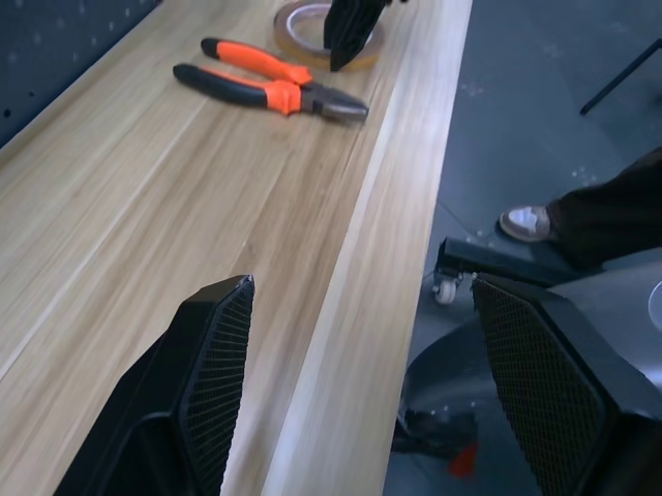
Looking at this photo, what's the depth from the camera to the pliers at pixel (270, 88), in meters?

0.295 m

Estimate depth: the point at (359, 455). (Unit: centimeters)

18.2 cm

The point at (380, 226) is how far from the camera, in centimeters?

25.6 cm

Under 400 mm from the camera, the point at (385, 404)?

yep

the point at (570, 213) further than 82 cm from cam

yep

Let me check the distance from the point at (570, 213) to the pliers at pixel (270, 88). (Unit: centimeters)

101.5 cm

